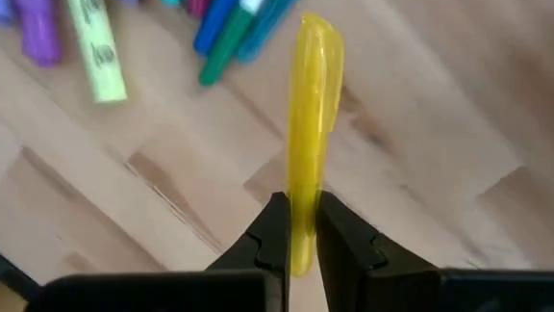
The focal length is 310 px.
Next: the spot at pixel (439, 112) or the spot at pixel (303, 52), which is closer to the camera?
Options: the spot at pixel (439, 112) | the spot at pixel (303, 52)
the spot at pixel (303, 52)
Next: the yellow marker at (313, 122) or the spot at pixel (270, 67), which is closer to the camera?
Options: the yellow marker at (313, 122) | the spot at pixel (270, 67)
the yellow marker at (313, 122)
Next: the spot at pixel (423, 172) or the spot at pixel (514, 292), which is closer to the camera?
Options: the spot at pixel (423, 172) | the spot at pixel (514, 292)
the spot at pixel (514, 292)
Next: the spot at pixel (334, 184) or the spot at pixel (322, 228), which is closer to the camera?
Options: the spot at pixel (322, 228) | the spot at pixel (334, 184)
the spot at pixel (322, 228)
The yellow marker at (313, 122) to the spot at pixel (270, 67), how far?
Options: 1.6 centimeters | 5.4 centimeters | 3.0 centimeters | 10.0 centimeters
10.0 centimeters
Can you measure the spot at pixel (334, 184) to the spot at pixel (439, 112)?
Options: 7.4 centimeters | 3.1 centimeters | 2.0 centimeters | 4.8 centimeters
7.4 centimeters
